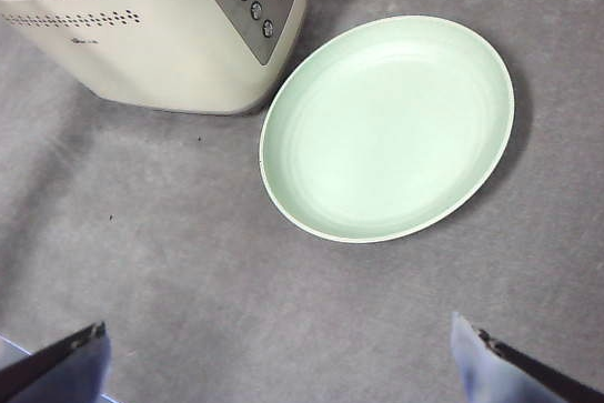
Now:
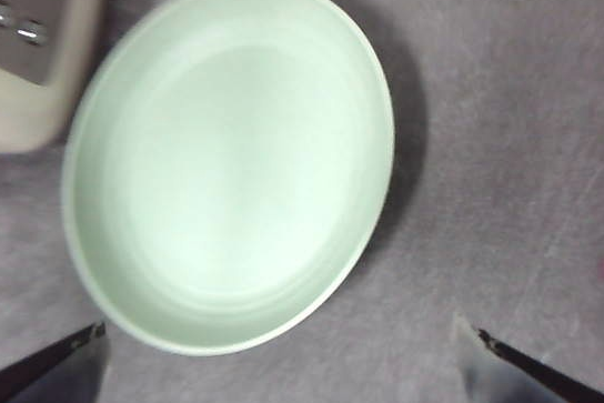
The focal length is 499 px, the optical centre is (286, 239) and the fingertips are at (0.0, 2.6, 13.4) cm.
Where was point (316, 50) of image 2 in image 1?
[462, 64]
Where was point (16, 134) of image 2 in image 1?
[228, 99]
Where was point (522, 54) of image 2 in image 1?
[601, 83]
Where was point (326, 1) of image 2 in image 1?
[474, 34]
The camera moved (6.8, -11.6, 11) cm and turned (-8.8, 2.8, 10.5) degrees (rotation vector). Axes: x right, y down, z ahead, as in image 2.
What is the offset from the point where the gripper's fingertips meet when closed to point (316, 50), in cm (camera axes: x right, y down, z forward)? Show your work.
Same point in image 1: (462, 64)
Lens distortion: small
With the camera's turn undone = (462, 64) rotated by (8.8, -2.8, -10.5) degrees = (403, -54)
Shift in y = -54 - 50 = -104 px
Pixels from centre = -54 - 239 = -293 px
Depth = (focal length · move down - pixels from centre · move ahead) / shift = (499 · (-11.6) - (-293) · 11) / (-104) = (-5788.4 - (-3223)) / (-104) = -2565.4 / (-104) = 24.7 cm
Right of the camera = (x - centre x) · depth / focal length = (316 - 286) · 24.7 / 499 = 1.5 cm
Down from the camera = (y - centre y) · depth / focal length = (50 - 239) · 24.7 / 499 = -9.4 cm
From the fingertips = (right, down, depth) - fingertips = (1.5, -9.4, 24.7) - (0.0, 2.6, 13.4) = (1.5, -12.0, 11.3) cm
Would the fingertips close on that exact spot? no
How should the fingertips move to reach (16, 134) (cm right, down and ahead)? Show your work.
Same point in image 1: (228, 99)
Lens distortion: small
With the camera's turn undone = (228, 99) rotated by (8.8, -2.8, -10.5) degrees = (166, 27)
Shift in x = 166 - 16 = 150 px
Pixels from centre = 166 - 286 = -120 px
Depth = (focal length · move right - pixels from centre · move ahead) / shift = (499 · 6.8 - (-120) · 11) / 150 = (3393.2 - (-1320)) / 150 = 4713.2 / 150 = 31.4 cm
Right of the camera = (x - centre x) · depth / focal length = (16 - 286) · 31.4 / 499 = -17.0 cm
Down from the camera = (y - centre y) · depth / focal length = (134 - 239) · 31.4 / 499 = -6.6 cm
From the fingertips = (right, down, depth) - fingertips = (-17.0, -6.6, 31.4) - (0.0, 2.6, 13.4) = (-17.0, -9.2, 18.0) cm
Would the fingertips close on that exact spot? no
